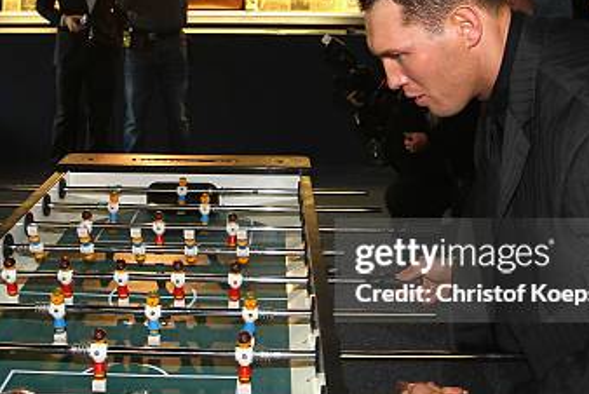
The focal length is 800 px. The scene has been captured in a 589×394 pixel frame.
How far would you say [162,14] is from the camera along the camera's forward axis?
499cm

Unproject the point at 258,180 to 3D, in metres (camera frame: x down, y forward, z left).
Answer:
(-0.05, 2.50, 0.11)

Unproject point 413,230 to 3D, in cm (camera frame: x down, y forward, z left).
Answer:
(15, 374, -54)

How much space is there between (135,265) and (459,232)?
2.69 feet

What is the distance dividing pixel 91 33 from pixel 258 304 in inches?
150

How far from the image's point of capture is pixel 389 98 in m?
3.87

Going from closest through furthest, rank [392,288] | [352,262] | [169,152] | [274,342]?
[274,342], [392,288], [352,262], [169,152]

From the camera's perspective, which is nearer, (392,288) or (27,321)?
(27,321)

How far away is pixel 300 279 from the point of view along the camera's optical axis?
6.02ft

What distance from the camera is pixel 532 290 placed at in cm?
159

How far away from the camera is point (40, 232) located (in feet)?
7.11

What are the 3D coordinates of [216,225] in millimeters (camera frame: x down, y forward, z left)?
(80, 2233, 217)

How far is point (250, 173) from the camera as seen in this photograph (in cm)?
250

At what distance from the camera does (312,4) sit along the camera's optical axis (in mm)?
5863

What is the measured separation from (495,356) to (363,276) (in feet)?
3.10

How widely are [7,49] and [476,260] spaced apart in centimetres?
464

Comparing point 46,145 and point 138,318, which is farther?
point 46,145

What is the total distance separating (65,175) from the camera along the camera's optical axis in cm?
246

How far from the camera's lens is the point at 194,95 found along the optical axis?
5.75 m

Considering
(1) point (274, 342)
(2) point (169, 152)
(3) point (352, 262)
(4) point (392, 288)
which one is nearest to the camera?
(1) point (274, 342)

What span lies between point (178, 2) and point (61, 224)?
318cm

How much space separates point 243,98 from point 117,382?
435 cm

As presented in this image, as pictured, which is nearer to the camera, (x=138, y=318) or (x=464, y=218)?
(x=138, y=318)
